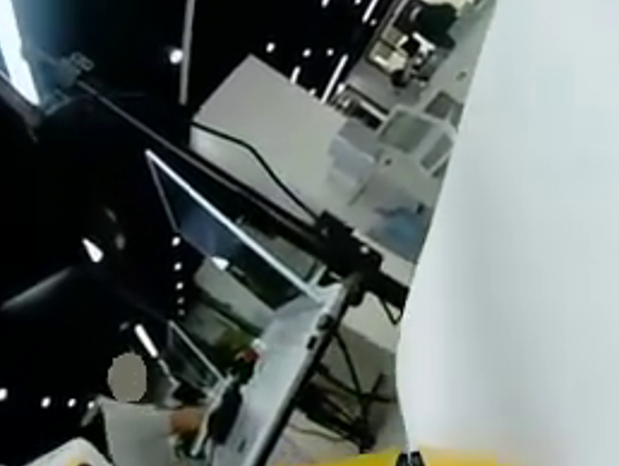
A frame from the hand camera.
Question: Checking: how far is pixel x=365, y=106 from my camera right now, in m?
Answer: Roughly 5.29 metres from the viewpoint.

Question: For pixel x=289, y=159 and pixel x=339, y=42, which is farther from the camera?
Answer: I think pixel x=339, y=42.

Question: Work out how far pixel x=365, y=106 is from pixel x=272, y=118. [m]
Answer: Estimated: 1.13 metres.

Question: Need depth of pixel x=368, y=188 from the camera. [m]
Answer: Roughly 4.19 metres.

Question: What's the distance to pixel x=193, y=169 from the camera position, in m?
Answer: It's 0.68 metres away.

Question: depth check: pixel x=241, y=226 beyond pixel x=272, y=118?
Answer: no

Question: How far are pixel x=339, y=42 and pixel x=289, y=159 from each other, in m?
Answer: Roughly 1.89 metres.

